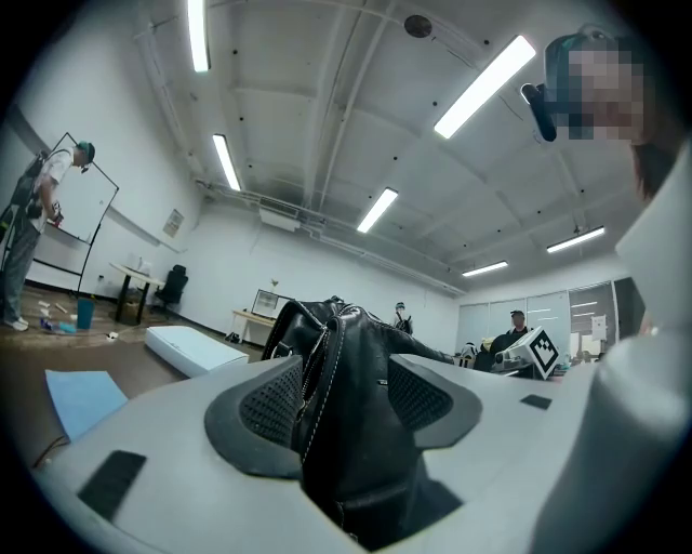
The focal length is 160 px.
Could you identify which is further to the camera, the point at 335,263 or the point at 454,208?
the point at 335,263

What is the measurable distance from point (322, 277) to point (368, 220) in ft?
6.497

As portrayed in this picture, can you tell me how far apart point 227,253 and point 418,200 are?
4744mm

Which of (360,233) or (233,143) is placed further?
(360,233)

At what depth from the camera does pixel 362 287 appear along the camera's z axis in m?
4.453

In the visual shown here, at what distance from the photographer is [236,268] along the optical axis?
3.616 m

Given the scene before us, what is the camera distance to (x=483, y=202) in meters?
2.609

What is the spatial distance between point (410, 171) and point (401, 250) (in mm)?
2673

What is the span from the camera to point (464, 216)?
124.25 inches

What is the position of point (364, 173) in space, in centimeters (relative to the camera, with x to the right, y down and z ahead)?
(34.2, -201.3, 288.5)

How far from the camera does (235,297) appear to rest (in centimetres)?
348.9

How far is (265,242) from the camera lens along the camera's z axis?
156.48 inches

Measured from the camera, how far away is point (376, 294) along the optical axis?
177.88 inches

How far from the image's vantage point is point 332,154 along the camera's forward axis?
7.647 ft

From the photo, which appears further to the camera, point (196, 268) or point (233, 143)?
point (196, 268)

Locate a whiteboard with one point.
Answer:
(93, 211)

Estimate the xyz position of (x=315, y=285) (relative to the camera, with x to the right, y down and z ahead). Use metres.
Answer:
(-0.824, 0.227, 4.113)

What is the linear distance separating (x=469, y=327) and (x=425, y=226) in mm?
3491
